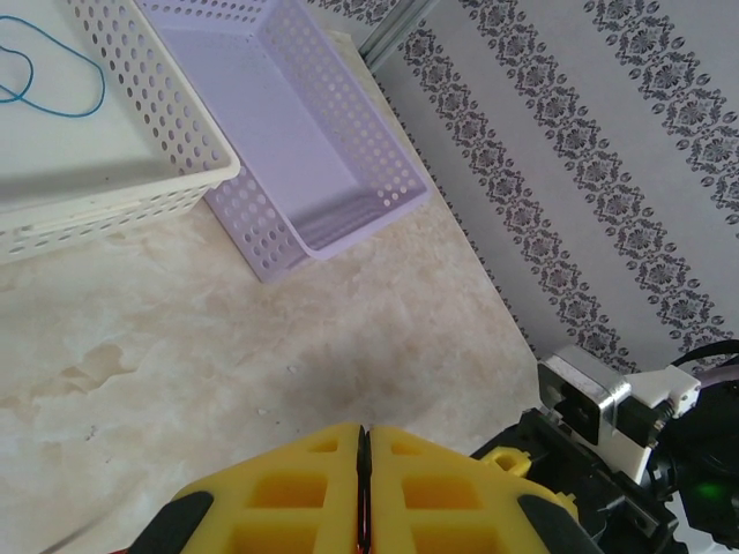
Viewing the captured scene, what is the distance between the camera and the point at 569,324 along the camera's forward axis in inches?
29.81

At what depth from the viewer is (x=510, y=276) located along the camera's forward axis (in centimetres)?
80.2

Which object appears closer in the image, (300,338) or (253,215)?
(253,215)

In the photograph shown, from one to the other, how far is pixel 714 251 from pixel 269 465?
29.19 inches

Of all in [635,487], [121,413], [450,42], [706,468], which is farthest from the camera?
[450,42]

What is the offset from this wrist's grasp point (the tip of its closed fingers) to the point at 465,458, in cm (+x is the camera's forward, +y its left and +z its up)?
(-1.9, -1.6, 0.5)

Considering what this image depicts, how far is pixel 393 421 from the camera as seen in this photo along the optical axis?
1.531 feet

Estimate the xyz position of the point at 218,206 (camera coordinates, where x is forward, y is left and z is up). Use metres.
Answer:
(0.422, 0.133, 0.070)

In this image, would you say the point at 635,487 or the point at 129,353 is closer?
the point at 635,487

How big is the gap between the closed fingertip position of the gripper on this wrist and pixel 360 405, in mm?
365

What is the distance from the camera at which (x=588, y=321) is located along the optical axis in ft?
2.42

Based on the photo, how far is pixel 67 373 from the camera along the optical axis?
297 mm

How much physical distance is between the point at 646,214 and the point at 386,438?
0.72 m

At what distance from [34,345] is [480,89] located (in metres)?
0.73

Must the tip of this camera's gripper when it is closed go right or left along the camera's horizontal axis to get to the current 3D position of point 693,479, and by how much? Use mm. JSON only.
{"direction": "right", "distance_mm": 212}

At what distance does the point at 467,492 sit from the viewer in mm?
69

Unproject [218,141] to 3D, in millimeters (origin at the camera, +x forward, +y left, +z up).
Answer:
(368, 116, 113)

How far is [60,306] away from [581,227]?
2.276 ft

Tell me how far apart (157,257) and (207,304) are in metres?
0.06

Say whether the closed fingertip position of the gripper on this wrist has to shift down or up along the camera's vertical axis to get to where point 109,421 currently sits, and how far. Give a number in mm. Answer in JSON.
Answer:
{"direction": "down", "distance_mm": 60}

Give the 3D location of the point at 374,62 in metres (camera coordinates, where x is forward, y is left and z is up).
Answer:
(0.864, -0.025, 0.416)

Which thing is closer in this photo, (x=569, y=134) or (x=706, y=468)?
(x=706, y=468)

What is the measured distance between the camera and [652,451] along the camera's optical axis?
0.920 feet

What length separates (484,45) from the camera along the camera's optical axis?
745 mm

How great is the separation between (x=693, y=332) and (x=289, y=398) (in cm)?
60.2

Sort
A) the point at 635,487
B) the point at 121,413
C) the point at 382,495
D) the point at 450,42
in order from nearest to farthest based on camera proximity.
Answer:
1. the point at 382,495
2. the point at 635,487
3. the point at 121,413
4. the point at 450,42

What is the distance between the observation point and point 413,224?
66.7 centimetres
